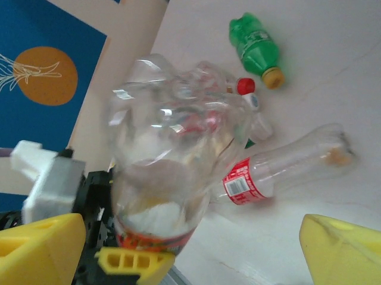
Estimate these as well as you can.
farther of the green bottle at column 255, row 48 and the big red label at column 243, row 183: The green bottle
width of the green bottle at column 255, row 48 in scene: 0.058 m
